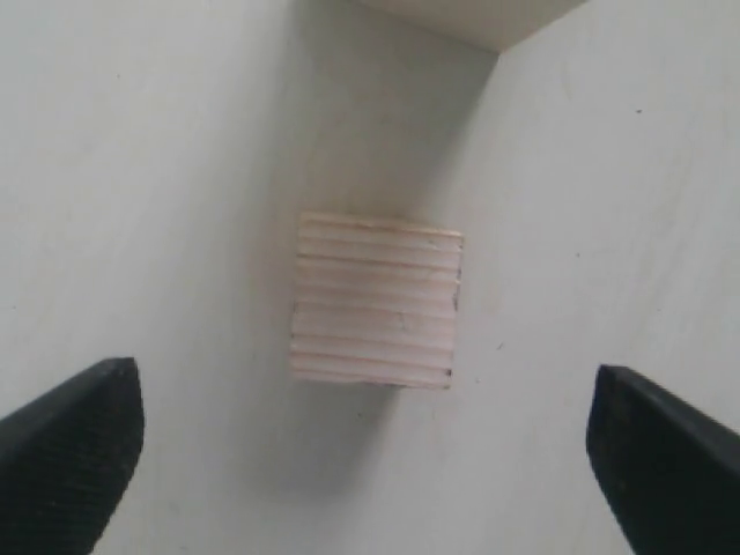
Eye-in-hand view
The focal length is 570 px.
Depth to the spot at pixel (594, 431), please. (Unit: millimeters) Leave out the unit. 119
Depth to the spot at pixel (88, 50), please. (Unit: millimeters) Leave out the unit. 199
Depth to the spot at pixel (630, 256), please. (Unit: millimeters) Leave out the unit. 229
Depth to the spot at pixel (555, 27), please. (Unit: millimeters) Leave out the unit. 216
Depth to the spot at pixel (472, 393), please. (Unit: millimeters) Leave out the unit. 228
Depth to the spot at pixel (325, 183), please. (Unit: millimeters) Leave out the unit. 212
